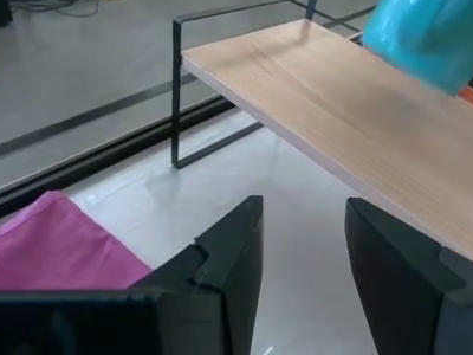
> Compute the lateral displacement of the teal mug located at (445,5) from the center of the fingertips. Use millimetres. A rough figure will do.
103 mm to the right.
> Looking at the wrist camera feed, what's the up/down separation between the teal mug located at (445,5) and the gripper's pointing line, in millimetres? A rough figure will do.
57 mm up.
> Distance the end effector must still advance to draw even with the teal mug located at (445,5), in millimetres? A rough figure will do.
About 171 mm.
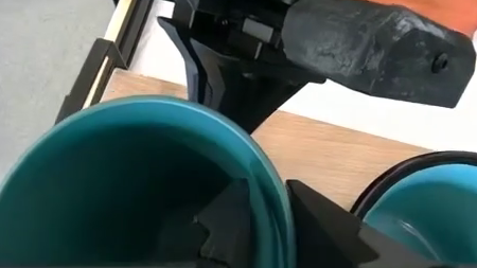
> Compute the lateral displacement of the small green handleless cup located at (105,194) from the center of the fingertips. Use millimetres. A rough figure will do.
61 mm to the left.
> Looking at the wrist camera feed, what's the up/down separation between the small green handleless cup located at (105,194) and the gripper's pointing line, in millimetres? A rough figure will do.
12 mm down.
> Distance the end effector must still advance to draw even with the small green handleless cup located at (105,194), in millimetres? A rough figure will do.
About 19 mm.
